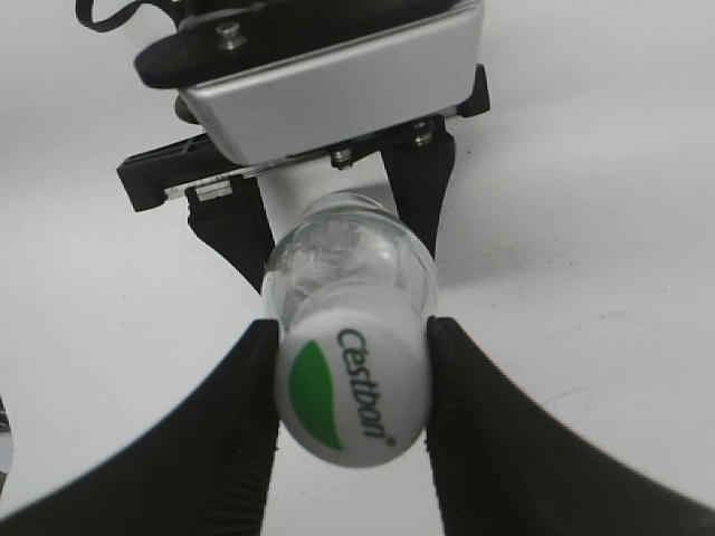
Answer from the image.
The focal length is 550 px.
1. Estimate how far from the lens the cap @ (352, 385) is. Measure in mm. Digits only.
96
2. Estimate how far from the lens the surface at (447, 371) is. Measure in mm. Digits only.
95
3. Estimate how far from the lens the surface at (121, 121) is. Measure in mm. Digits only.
270
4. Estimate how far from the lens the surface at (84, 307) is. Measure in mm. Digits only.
283
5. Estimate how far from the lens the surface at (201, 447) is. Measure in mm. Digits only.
74
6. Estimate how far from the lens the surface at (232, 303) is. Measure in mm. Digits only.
281
